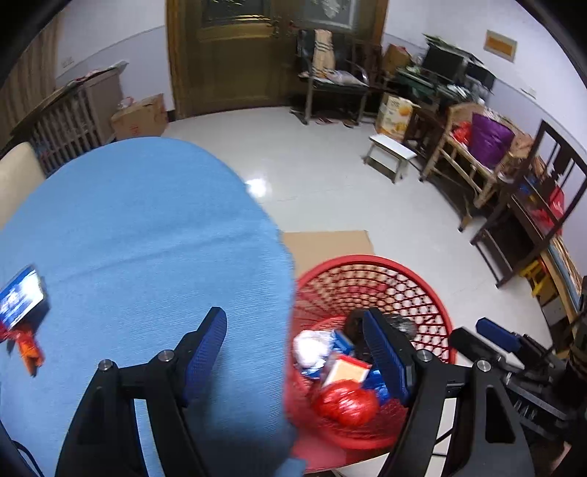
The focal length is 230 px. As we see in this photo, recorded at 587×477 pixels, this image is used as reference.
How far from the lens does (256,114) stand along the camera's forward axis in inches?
76.87

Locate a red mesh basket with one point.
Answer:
(367, 262)

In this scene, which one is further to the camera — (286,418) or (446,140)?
(446,140)

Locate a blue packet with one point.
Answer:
(22, 297)

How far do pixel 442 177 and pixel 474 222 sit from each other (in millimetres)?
506

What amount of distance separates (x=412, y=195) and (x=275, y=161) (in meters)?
0.950

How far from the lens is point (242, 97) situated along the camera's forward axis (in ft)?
6.447

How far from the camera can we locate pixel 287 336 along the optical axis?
0.187 meters

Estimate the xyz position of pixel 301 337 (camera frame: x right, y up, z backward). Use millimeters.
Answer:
(13, -124, -313)

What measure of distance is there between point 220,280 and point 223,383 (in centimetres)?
9.6

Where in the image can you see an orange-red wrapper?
(28,345)

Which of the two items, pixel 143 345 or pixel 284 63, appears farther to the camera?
pixel 284 63

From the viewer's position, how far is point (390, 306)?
31.9 cm

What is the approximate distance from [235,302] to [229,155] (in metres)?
1.498

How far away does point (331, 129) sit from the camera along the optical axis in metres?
1.815

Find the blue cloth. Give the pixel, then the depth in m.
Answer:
[128,238], 0.227 m

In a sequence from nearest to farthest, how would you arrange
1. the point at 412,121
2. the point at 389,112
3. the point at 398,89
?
the point at 412,121, the point at 389,112, the point at 398,89

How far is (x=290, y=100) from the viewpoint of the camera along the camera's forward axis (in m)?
2.125

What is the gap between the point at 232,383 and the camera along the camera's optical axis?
0.497 feet

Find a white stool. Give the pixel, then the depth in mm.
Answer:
(391,153), 1292 mm

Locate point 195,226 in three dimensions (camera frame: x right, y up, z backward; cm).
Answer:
(-11.2, 3.0, -24.4)

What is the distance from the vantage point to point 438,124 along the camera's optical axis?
116.5cm
